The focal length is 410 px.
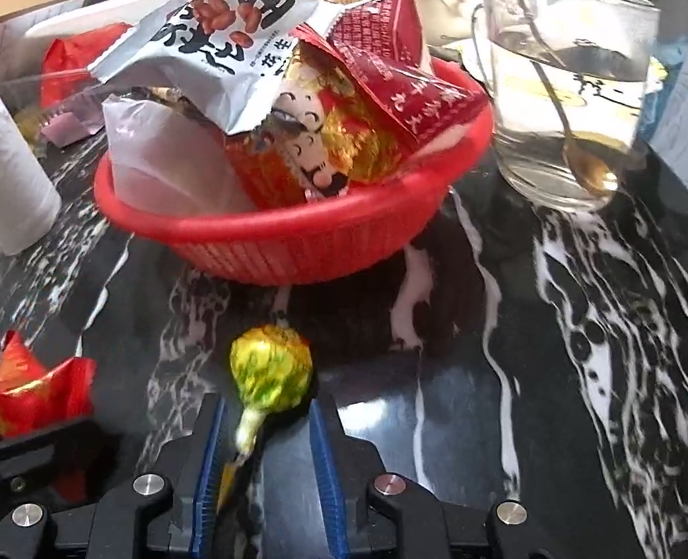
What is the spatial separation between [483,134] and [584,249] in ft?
0.266

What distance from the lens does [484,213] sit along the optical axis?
7.47 inches

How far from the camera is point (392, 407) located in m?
0.130

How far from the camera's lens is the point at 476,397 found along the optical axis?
0.421 feet

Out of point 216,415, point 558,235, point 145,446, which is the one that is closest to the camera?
point 216,415

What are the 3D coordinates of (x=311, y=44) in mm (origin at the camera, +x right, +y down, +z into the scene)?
(-7, -68, 104)

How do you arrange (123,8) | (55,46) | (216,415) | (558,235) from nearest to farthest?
(216,415)
(558,235)
(123,8)
(55,46)

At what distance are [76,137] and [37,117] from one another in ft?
0.262

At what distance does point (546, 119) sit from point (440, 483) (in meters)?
0.153

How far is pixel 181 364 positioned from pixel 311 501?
0.076 metres

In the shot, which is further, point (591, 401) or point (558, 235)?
point (558, 235)

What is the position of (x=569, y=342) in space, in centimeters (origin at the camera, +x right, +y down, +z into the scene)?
(8.7, 2.2, 13.7)

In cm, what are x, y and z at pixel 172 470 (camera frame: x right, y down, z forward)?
(-3.7, 4.3, 7.8)

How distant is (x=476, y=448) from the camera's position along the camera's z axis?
0.382ft

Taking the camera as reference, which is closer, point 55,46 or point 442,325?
point 442,325

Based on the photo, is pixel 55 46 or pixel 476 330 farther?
pixel 55 46

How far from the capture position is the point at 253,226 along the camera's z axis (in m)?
0.109

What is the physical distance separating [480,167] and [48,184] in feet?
0.979

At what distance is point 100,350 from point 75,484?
0.068 metres

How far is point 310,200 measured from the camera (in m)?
0.122

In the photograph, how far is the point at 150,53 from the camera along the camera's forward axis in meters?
0.098

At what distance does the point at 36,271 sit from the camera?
20.8cm

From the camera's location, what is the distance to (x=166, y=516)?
0.064 meters
